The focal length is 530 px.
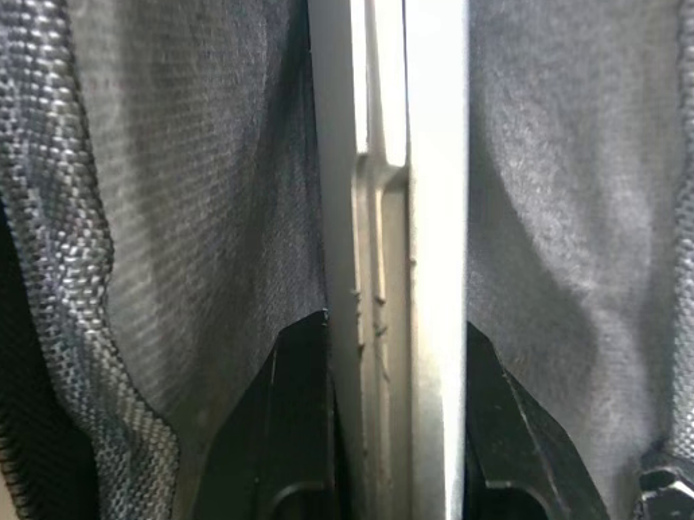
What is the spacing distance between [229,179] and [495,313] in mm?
57

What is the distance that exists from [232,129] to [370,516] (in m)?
0.057

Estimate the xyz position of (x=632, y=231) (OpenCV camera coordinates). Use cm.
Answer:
(4.1, -0.4, 7.6)

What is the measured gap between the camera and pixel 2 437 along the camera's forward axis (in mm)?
63

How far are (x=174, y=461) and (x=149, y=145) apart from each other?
0.144ft

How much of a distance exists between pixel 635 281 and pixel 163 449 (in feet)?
0.241

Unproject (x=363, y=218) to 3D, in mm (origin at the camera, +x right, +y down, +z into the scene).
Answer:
(2, -4, 56)

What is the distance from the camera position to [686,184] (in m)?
0.066

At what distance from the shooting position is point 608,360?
0.295 feet

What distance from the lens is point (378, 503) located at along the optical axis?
60mm

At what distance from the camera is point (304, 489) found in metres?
0.056

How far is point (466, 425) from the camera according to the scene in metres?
0.064

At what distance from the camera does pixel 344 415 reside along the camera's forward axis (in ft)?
0.204

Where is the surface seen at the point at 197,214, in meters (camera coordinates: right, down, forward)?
(-0.021, -0.006, 0.072)

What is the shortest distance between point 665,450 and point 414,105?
7.4cm

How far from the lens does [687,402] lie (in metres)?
0.081

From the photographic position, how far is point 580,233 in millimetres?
83
